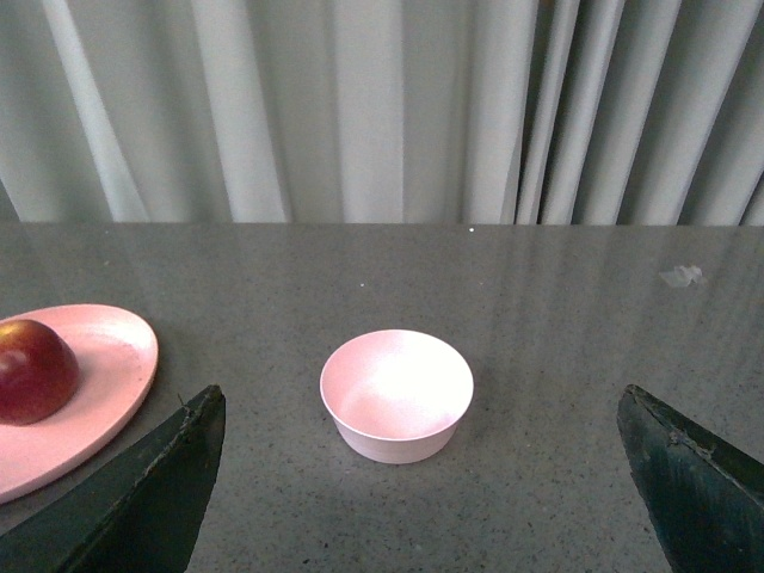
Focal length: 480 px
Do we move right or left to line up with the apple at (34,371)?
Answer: left
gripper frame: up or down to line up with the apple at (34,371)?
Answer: down
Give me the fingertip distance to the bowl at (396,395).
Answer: 33.0cm
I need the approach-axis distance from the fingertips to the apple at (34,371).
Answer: 21.3cm
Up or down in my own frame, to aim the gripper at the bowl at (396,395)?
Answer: down
